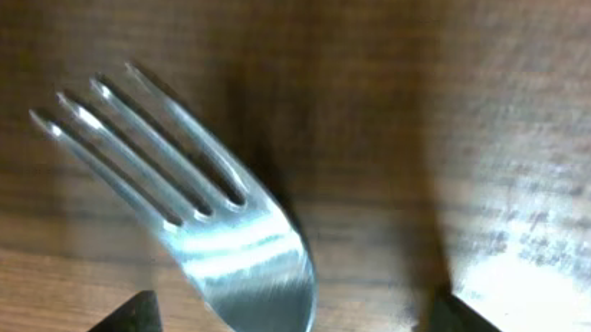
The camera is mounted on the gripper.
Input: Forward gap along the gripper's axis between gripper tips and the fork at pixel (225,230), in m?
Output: 0.008 m
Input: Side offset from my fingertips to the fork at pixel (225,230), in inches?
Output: left 0.5 in
